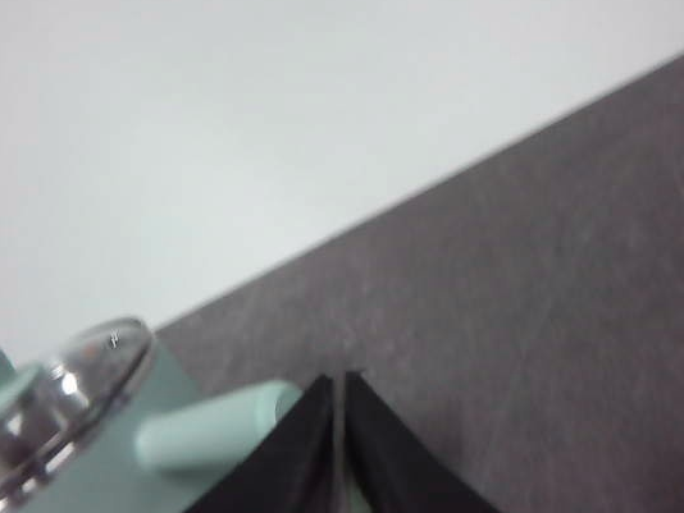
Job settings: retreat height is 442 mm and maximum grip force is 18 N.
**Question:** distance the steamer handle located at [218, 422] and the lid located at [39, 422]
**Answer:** 10.5 cm

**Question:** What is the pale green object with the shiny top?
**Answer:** A cooking pot

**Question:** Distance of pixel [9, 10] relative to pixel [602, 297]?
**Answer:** 70.0 cm

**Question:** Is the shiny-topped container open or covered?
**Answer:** It is covered.

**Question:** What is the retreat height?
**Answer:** The retreat height is 442 mm.

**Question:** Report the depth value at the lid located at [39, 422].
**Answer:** 28.4 cm

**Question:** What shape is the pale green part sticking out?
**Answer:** It is a short, thick bar with rounded edges.

